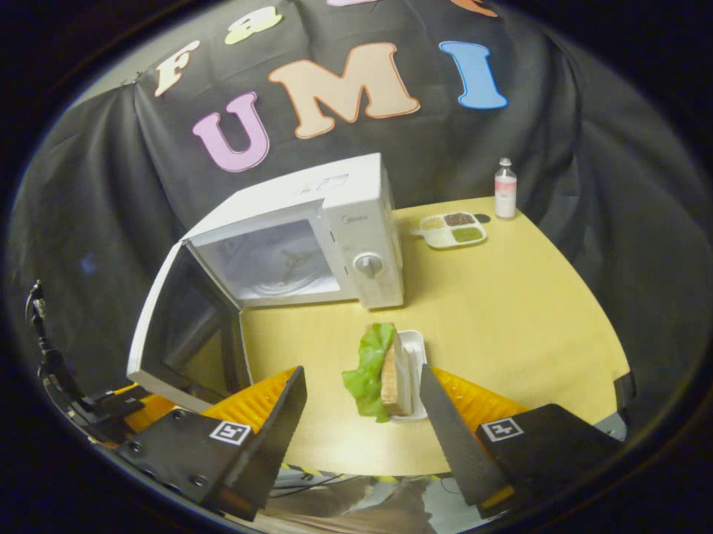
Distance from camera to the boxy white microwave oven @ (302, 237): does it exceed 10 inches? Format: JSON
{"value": true}

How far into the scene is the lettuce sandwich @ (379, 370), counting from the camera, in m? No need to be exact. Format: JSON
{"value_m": 0.23}

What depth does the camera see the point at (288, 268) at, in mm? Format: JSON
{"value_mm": 575}

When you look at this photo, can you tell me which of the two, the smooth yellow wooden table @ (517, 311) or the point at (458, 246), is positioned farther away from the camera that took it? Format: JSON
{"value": "point at (458, 246)"}

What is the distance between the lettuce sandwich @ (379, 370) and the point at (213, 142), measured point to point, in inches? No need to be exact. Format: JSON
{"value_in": 34}

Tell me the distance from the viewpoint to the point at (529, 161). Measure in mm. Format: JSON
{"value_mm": 563}

